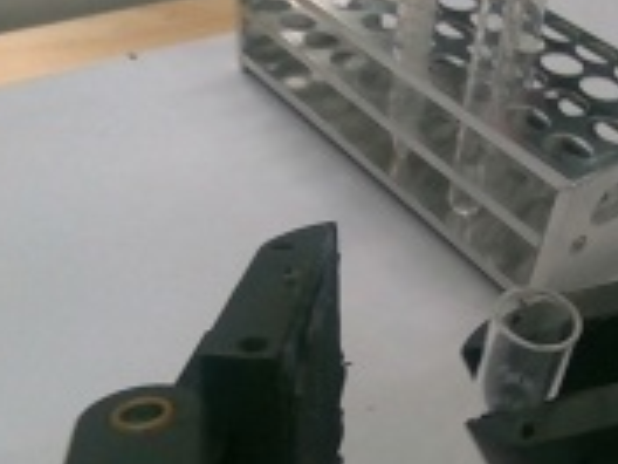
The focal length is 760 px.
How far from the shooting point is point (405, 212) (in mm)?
365

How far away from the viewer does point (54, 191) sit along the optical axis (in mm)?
372

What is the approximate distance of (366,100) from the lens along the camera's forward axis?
1.182 feet

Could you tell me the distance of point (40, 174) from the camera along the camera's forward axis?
381 mm

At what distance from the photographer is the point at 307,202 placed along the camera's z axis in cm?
37.0

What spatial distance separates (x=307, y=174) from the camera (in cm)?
38.6

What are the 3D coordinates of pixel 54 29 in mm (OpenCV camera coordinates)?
(-164, -132, 534)

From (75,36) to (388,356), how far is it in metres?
0.34

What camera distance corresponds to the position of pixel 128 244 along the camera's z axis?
34.5 centimetres

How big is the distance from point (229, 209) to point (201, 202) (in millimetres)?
14

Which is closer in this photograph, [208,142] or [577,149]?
[577,149]

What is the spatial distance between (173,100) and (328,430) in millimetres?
365

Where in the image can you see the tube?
(528,346)

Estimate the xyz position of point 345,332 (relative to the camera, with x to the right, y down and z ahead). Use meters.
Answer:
(0.015, 0.040, 0.305)

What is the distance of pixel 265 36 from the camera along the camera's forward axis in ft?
1.42

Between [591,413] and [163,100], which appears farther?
[163,100]

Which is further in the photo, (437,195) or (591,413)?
(437,195)

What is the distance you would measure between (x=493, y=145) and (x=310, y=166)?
116 millimetres
